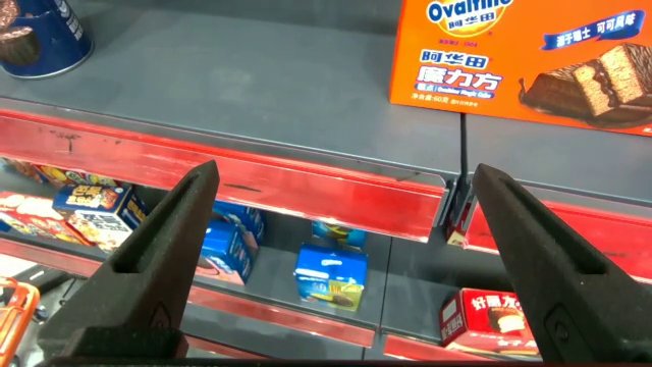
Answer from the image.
1. For this image, determine the depth of the spot at pixel (637, 243).
20.7 centimetres.
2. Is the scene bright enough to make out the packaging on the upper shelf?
Yes, it's well lit.
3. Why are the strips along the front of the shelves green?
They're red, not green.
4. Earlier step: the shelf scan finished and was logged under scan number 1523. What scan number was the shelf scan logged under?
The shelf scan was logged under number 1523.
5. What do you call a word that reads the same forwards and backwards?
A word that reads the same in both directions is called a palindrome.
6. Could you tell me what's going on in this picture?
Two dark gripper fingers reach toward grey store shelves with red front edges, which hold colourful snack boxes and a blue can.
